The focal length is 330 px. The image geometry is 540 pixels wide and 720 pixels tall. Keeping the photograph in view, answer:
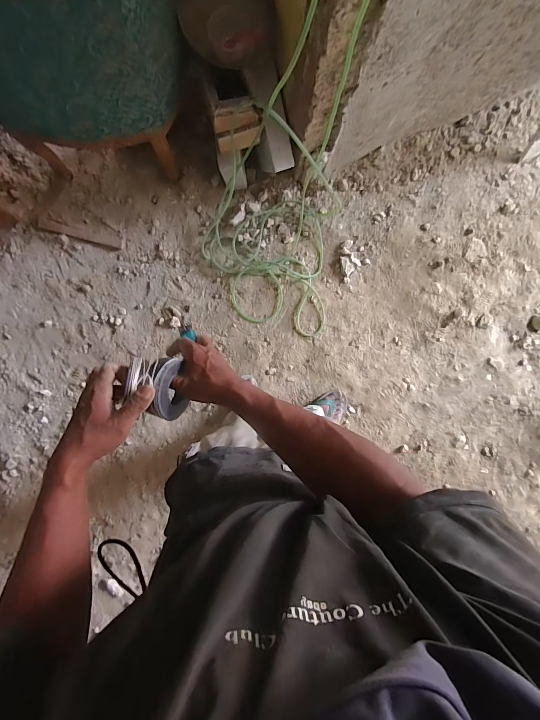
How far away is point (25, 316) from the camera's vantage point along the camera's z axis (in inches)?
50.88

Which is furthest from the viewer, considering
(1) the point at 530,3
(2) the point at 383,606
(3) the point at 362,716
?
(1) the point at 530,3

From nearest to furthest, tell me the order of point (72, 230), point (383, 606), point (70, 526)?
point (383, 606), point (70, 526), point (72, 230)

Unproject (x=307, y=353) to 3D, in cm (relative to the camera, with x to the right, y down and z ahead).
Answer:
(15.2, -2.8, 135.0)

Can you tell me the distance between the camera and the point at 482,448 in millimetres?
1401

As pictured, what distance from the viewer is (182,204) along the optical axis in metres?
1.304

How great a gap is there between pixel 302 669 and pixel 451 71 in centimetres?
135.5

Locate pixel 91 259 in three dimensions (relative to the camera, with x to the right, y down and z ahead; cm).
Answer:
(-69.6, -39.2, 129.1)

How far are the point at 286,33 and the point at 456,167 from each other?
2.791 feet

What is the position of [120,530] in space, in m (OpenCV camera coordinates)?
(-0.613, 0.699, 1.360)

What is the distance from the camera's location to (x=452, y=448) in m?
1.394

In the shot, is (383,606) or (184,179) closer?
(383,606)

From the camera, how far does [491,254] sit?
136.6 centimetres

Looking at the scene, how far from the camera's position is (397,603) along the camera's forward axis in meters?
0.204

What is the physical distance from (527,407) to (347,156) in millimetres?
1258

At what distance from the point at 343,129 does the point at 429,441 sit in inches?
47.22

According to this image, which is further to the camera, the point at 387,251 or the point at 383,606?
the point at 387,251

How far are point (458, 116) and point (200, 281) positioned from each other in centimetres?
116.5

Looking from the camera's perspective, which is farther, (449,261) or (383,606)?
(449,261)

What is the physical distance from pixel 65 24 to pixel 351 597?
0.960 m

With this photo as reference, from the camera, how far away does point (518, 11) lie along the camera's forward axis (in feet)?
2.663

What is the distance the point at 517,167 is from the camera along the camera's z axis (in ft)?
4.443

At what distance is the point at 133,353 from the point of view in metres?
1.321
